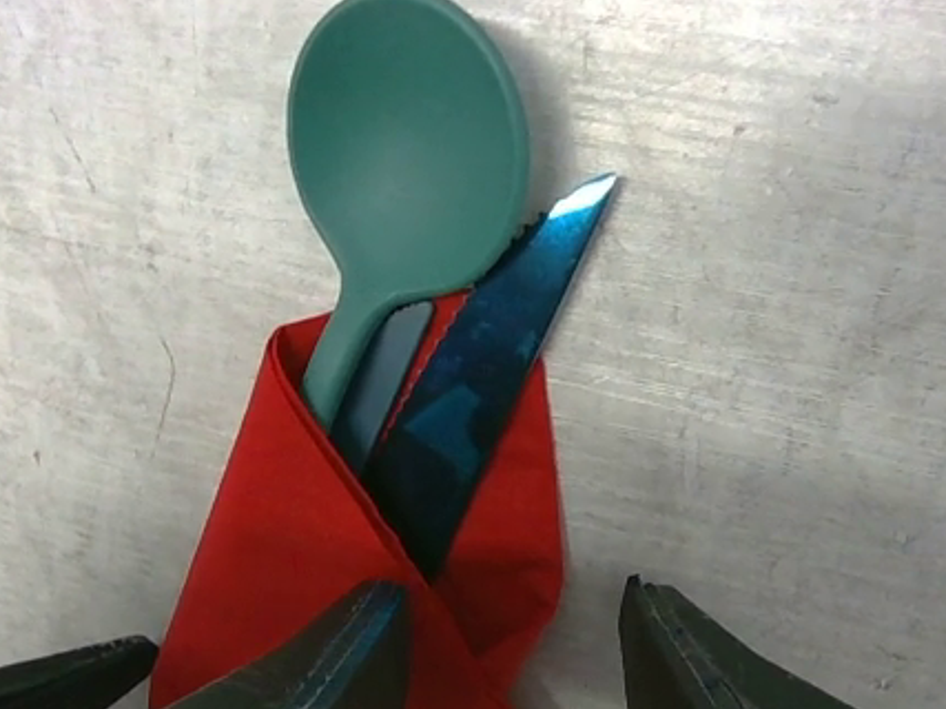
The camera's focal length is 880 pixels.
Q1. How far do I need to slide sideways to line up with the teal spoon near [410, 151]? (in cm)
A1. Left by 1.3 centimeters.

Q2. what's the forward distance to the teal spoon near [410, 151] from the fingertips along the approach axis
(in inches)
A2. 1.6 inches.

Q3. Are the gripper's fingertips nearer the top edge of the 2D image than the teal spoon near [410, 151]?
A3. No.

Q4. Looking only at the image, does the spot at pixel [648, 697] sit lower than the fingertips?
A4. Yes.

